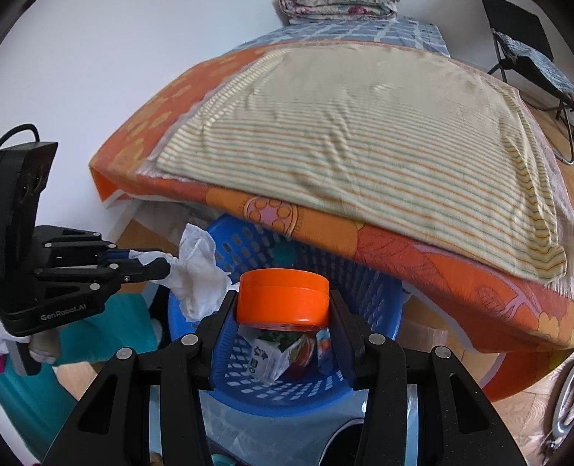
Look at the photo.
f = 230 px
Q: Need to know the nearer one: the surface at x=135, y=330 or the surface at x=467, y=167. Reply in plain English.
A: The surface at x=467, y=167 is closer.
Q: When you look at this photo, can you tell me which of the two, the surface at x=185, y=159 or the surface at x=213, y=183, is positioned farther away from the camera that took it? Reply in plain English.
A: Looks like the surface at x=185, y=159.
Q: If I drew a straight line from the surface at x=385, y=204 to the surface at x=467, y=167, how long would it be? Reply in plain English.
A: Looks like 0.109 metres.
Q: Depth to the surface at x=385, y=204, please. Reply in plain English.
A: 0.175 metres or so.
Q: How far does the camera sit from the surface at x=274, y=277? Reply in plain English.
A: Approximately 0.096 metres.
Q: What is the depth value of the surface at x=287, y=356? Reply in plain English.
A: The camera is 0.269 metres from the surface at x=287, y=356.
